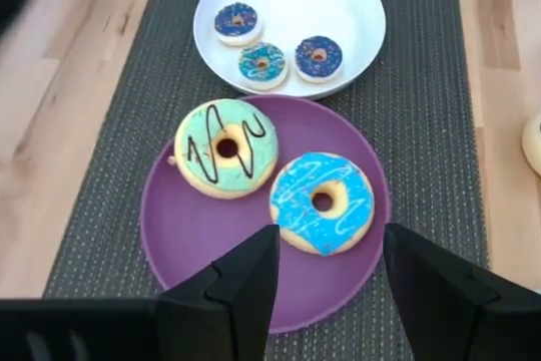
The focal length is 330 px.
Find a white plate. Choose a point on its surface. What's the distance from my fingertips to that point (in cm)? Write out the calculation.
Where the fingertips would meet: at (335, 240), depth: about 11.0 cm
White plate: at (358, 41), depth: about 34.1 cm
Forward = object depth - fingertip depth = 34.1 - 11.0 = 23.1 cm
Right of the fingertips: about 4.6 cm
Down from the fingertips: about -16.9 cm
Total distance = sqrt(forward^2 + right^2 + down^2) = sqrt(23.1^2 + 4.6^2 + (-16.9)^2) = 29.0 cm
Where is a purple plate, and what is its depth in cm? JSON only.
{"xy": [183, 262], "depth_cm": 25.2}
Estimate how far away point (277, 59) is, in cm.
31.2
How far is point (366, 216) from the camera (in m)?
0.24
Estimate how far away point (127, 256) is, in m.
0.27
